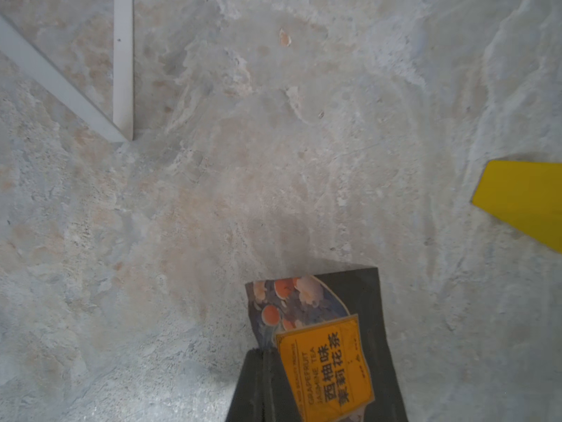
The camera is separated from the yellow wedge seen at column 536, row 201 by 5.6 in.
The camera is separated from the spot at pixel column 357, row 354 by 4.6 in.
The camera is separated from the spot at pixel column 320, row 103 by 6.2 in.
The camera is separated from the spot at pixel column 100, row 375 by 4.6 in.
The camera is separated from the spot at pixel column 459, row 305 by 5.5 in.
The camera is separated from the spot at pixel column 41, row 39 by 5.9 in.
